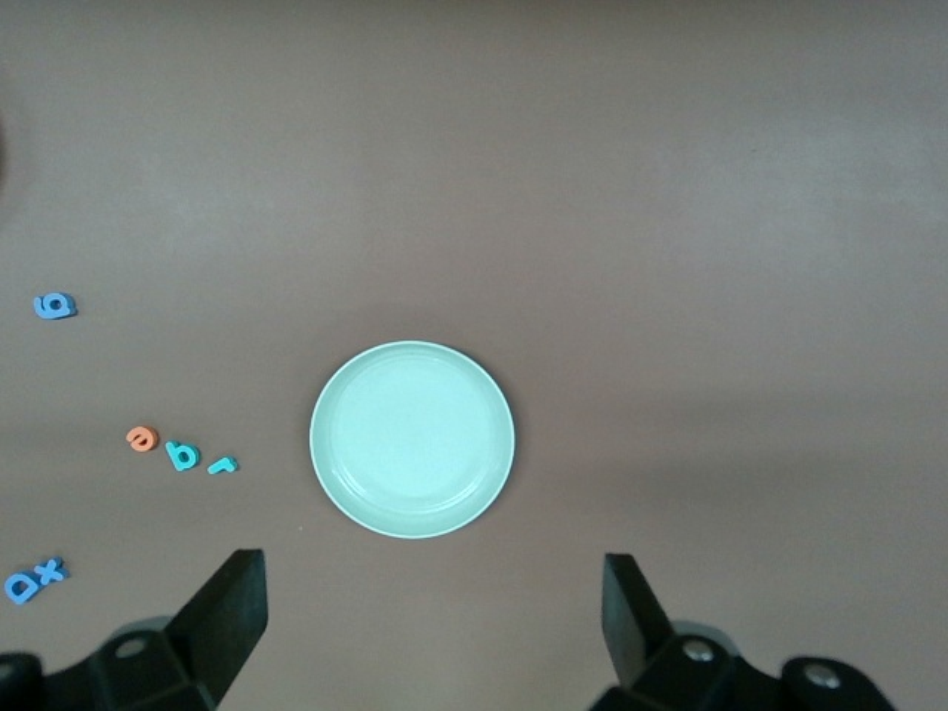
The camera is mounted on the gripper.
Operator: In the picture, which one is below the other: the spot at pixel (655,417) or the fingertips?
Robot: The fingertips appear below the spot at pixel (655,417) in the picture.
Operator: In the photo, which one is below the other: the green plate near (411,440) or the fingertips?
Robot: In the photo, the fingertips are below the green plate near (411,440).
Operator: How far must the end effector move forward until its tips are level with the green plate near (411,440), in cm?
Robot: 40.6 centimeters.
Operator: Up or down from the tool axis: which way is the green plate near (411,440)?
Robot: It's down in the gripper's frame.
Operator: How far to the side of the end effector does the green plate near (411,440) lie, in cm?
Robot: Something like 5.2 centimeters left.
